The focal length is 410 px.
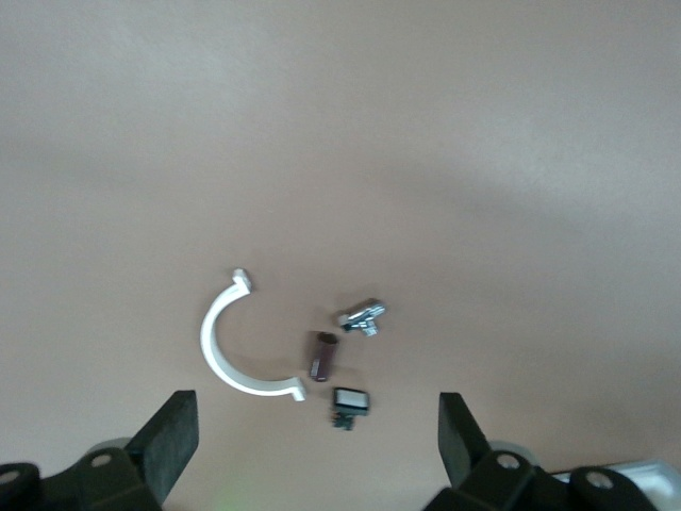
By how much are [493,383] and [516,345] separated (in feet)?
0.22

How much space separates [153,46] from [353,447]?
58.2 centimetres

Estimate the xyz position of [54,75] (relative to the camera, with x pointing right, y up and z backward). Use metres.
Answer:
(-0.305, 0.195, -0.432)

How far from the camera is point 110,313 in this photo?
1.724ft

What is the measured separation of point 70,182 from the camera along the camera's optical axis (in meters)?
0.47

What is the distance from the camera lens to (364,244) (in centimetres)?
51.4

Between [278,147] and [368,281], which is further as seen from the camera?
[368,281]

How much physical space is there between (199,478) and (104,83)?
1.818 ft

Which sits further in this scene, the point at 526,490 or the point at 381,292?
the point at 381,292

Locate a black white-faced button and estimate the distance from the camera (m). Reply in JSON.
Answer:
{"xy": [350, 405], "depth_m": 0.562}

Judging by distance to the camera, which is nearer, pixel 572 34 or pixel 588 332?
pixel 572 34

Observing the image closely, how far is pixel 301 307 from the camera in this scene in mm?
537

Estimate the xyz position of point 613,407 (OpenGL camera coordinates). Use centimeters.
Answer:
(41.2, -22.5, -62.5)

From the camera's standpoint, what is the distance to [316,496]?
647 millimetres

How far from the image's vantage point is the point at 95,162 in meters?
0.46

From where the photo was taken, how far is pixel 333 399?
0.57 m

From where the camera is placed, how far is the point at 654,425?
64.1 centimetres

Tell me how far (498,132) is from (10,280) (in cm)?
61.7
